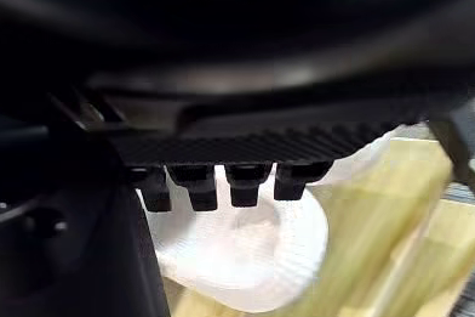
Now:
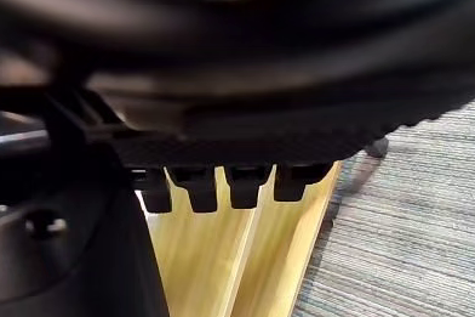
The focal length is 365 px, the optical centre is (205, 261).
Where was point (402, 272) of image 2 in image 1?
out of view
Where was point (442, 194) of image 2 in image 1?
out of view
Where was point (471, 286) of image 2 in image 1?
out of view
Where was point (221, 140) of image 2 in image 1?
on the gripper
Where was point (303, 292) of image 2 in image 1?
out of view
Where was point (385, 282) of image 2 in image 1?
out of view
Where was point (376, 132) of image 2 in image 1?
on the gripper
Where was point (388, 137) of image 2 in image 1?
out of view
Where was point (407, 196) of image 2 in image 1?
out of view
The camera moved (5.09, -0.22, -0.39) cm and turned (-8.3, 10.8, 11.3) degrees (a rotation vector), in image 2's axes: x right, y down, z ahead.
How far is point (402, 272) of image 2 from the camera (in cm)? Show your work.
In image 1: out of view, so can't triangulate
Depth by eye ≈ 55.0 cm
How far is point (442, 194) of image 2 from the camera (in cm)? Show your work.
In image 1: out of view, so can't triangulate
Depth by eye ≈ 52.3 cm
